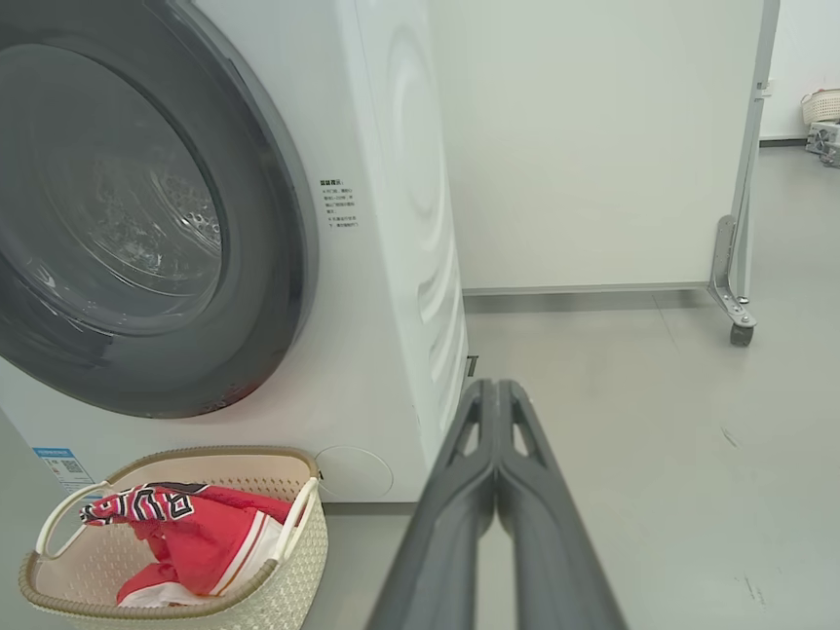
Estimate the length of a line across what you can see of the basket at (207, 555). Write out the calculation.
Actual size ≈ 29.2 cm
Edge pixels: (28, 555), (325, 555)
Size in the image = 325 − 28 = 297 px
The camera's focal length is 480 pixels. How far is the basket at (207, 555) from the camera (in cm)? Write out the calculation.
Depth = focal length × actual size ÷ size in the image = 480 × 29.2 ÷ 297 = 47.2 cm
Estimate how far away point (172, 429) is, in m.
0.592
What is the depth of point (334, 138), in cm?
39.4
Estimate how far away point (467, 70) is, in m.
0.861
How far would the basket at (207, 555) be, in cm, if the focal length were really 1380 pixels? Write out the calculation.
Depth = focal length × actual size ÷ size in the image = 1380 × 29.2 ÷ 297 = 135.7 cm
